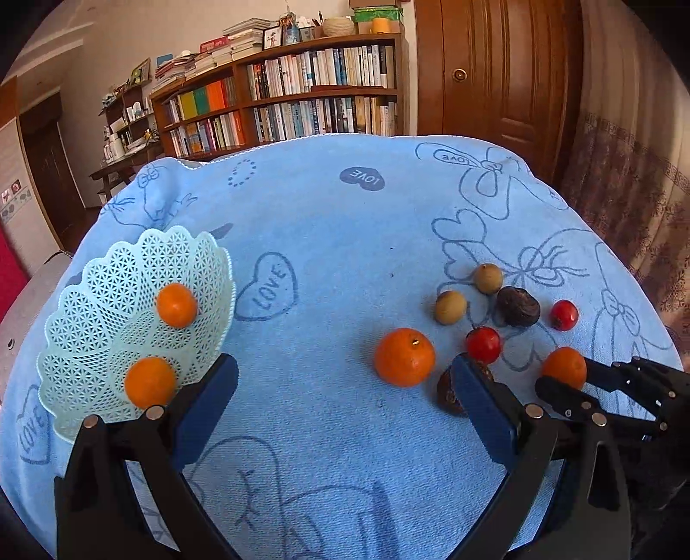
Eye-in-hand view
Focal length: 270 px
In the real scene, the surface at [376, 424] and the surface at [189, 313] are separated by 16.7 cm, point to point.
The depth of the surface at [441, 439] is 13.6 cm.
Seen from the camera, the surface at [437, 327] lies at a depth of 19.5 cm.
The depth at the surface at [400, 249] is 25.8 cm.
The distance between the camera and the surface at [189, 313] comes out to 19.3 cm.
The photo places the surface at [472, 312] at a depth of 20.2 cm.
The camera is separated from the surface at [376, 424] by 14.8 cm.
